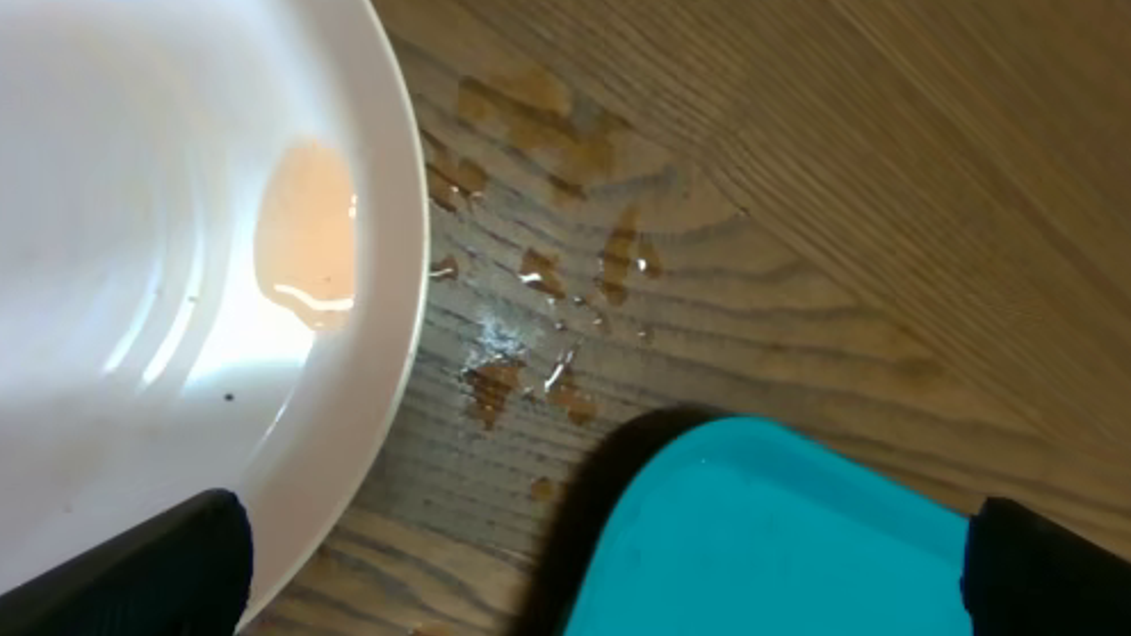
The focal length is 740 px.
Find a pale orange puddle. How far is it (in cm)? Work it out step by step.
Pixel: (308, 231)
Endpoints: (305, 142), (305, 322)
Span in pixels = 322 - 142 = 180 px
True span ≈ 4.0 cm
Depth = focal length · true span / span in pixels = 740 · 4.0 / 180 = 16.4 cm
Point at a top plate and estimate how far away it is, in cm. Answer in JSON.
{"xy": [60, 247], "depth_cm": 14.4}
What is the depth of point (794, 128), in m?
0.251
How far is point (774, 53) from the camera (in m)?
0.247
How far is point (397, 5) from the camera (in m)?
0.182
